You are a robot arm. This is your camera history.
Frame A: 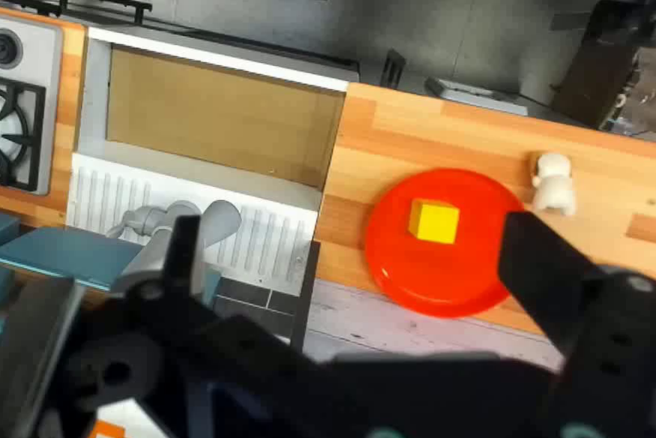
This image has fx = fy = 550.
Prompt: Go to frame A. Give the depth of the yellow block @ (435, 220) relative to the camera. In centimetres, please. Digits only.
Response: 62.4

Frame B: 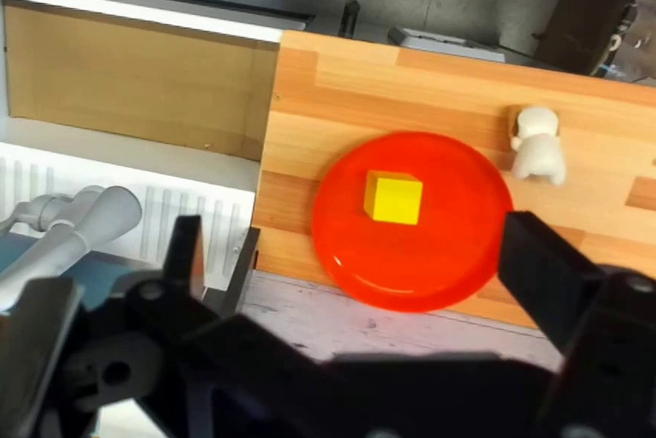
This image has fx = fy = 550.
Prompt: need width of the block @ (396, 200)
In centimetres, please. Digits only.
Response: 5.1

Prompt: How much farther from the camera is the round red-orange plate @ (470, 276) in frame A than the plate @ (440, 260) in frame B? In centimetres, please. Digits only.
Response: 11.5

